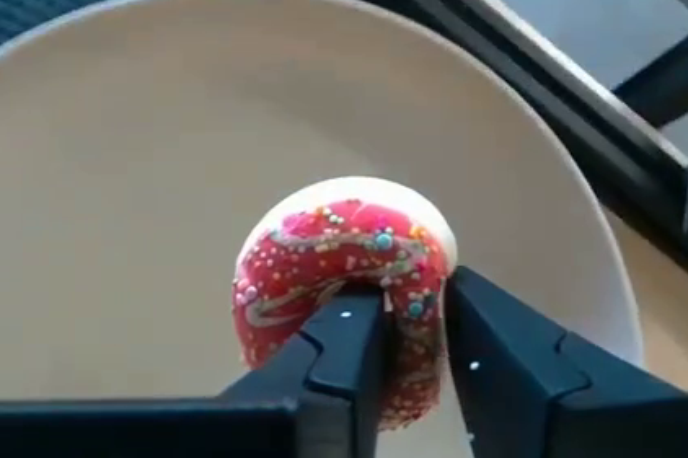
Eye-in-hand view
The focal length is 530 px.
the tiny pink-red sprinkled donut at column 348, row 284 lateral position vs fingertips (centimetres): left: 1.4
the tiny pink-red sprinkled donut at column 348, row 284 height off gripper centerline, wrist view (centimetres): up: 0.8
